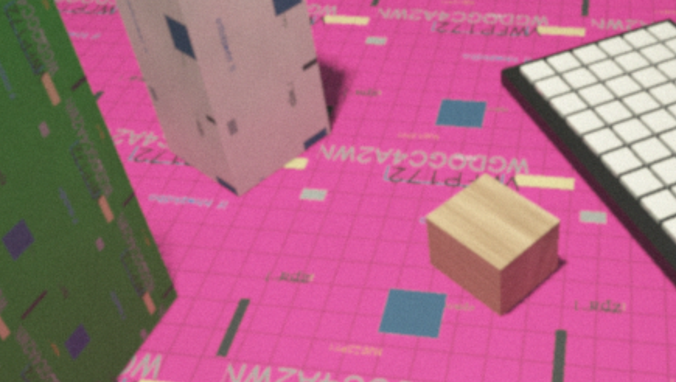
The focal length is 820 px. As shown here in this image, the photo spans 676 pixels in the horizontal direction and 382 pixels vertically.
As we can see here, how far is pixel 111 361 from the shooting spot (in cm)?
39.0

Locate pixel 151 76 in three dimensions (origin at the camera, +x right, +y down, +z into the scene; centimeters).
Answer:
(-10.0, -6.3, 46.7)

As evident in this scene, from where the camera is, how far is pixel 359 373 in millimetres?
378

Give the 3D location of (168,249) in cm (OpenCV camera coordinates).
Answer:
(-8.7, 3.0, 45.3)

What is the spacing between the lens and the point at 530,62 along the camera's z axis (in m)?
0.509

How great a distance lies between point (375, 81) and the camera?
0.539 meters

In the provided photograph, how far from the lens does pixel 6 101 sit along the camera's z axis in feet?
1.000

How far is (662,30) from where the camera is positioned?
512 millimetres

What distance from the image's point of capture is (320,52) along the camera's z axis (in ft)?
1.877

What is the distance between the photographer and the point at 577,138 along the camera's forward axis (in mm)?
451

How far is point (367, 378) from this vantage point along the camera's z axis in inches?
14.79
